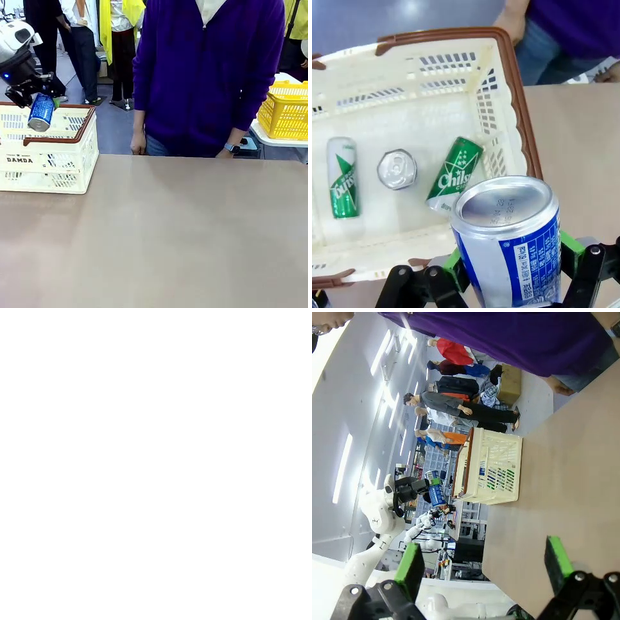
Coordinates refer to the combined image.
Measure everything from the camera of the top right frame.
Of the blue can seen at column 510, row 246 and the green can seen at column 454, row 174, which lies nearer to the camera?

The blue can

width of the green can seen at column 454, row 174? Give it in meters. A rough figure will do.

0.05 meters

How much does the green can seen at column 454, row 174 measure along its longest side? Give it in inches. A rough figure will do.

5 inches

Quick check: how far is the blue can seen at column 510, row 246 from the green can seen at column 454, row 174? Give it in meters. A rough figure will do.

0.30 meters

